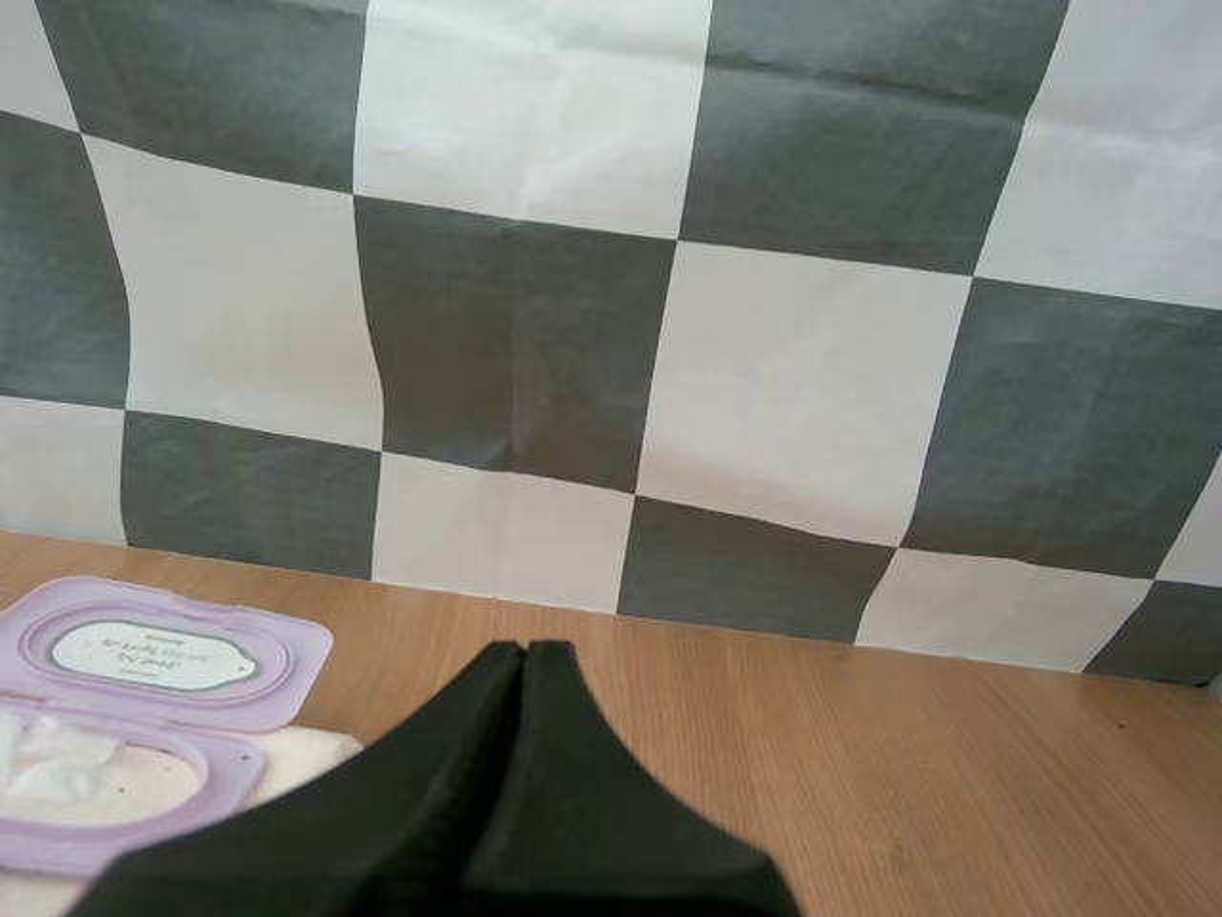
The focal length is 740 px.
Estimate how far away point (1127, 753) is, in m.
0.423
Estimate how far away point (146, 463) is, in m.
0.448
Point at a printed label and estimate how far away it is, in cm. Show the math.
Pixel: (121, 650)
Opposite edges: (58, 640), (257, 673)
Apparent size = √((257 − 58)² + (673 − 640)²) = 202 px
Real size ≈ 6.8 cm
Distance from the camera = focal length × real size / apparent size = 740 × 6.8 / 202 = 24.9 cm
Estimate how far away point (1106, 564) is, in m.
0.445
